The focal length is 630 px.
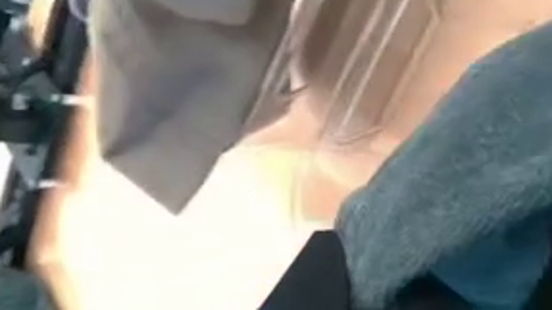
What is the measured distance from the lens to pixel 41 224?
0.75 metres

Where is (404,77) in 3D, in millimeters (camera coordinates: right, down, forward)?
(78, -46, 375)

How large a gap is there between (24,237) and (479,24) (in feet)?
2.06

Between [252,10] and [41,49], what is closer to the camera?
[252,10]

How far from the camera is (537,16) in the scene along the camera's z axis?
0.32 m

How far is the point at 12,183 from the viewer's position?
0.78 metres

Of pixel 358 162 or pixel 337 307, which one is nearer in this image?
pixel 337 307

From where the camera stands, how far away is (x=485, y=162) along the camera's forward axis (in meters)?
0.09

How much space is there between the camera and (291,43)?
0.32 meters

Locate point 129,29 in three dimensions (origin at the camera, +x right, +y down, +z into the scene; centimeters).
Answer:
(-6.0, -5.1, 25.8)

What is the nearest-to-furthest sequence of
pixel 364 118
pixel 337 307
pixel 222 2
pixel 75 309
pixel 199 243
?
pixel 337 307 < pixel 222 2 < pixel 364 118 < pixel 199 243 < pixel 75 309

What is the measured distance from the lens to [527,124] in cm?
9.5

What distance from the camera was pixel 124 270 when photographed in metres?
0.60

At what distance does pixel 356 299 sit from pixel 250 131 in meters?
0.24

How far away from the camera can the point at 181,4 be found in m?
0.27

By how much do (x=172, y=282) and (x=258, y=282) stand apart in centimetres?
11.5

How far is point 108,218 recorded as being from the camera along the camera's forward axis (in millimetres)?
634

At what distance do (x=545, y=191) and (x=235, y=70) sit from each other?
23.2 cm

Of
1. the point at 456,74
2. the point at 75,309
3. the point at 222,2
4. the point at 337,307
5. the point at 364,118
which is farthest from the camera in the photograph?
the point at 75,309

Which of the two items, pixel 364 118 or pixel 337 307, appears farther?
pixel 364 118

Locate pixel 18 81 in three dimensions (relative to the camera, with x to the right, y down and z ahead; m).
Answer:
(-0.287, -0.081, 0.701)

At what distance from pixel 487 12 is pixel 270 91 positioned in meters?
0.13

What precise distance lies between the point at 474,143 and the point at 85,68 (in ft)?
2.17
